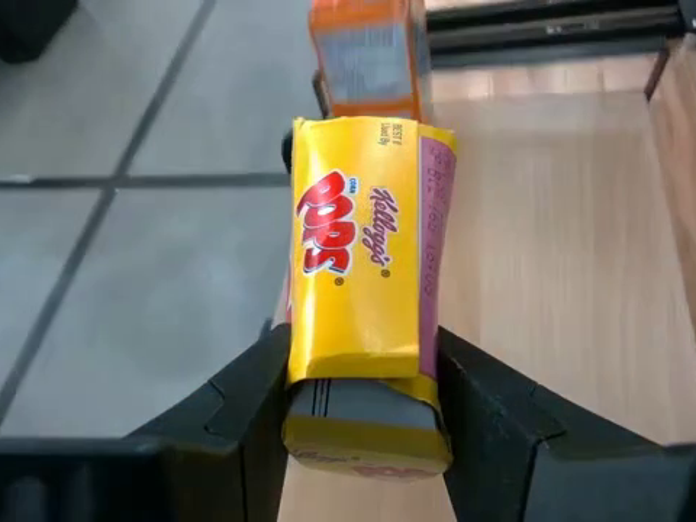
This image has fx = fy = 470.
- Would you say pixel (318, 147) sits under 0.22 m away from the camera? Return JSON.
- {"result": true}
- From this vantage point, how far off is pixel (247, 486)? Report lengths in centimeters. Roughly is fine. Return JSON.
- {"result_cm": 6}
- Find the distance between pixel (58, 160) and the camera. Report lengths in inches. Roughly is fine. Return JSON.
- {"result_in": 83}
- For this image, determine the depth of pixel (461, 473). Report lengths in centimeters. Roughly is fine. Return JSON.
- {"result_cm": 8}
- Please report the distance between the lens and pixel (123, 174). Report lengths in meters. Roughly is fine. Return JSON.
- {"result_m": 1.95}
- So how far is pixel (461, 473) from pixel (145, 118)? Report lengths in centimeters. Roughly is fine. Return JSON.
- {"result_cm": 238}
